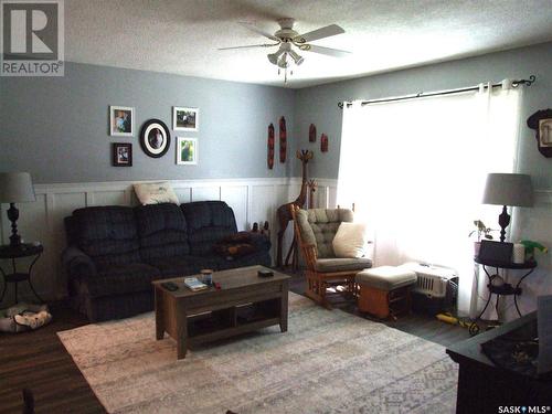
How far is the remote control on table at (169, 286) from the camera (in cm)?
334.9
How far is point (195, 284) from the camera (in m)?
3.324
